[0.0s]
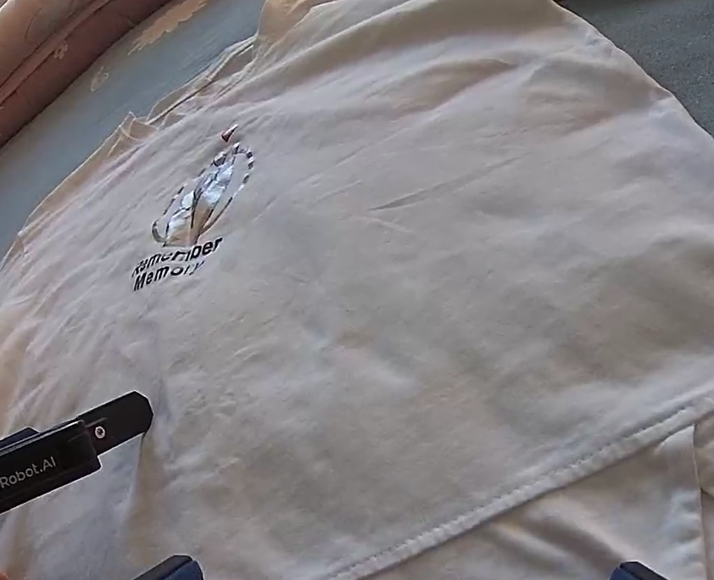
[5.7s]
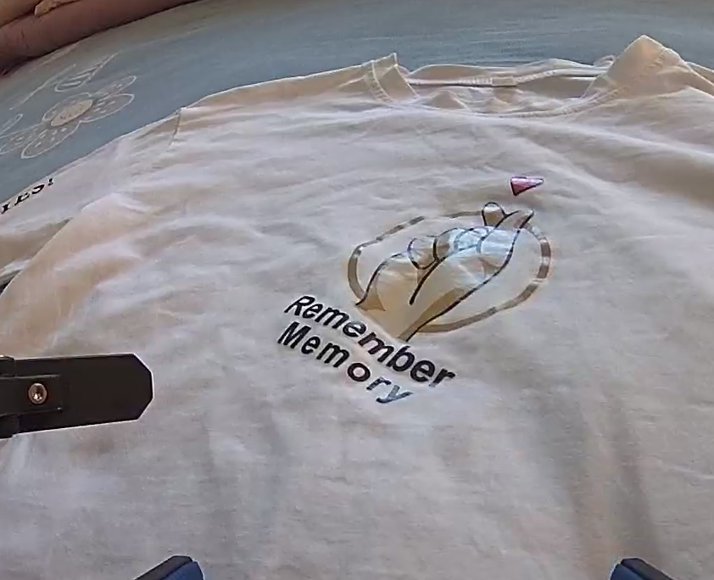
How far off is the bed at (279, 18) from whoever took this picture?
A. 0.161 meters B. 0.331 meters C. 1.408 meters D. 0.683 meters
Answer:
D
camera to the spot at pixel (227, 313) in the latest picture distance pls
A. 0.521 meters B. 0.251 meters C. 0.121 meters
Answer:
B
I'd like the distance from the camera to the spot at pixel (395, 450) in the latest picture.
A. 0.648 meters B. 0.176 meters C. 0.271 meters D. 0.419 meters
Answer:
B
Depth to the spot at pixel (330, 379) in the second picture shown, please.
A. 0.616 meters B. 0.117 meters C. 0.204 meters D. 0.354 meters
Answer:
C
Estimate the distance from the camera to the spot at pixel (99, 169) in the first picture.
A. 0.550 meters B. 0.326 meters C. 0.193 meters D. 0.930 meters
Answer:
A
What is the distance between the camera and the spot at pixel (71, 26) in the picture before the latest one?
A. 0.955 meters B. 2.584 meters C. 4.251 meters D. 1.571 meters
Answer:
A
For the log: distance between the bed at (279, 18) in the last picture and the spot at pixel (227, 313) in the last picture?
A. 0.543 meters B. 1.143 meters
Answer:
A
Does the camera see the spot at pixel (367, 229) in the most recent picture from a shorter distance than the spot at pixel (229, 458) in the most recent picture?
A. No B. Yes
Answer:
A
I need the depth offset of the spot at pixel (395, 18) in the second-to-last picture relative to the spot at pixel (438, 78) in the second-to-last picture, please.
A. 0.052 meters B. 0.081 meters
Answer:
A
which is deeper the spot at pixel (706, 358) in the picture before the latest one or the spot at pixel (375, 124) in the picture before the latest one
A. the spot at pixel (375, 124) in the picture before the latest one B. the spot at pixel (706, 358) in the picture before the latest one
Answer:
A
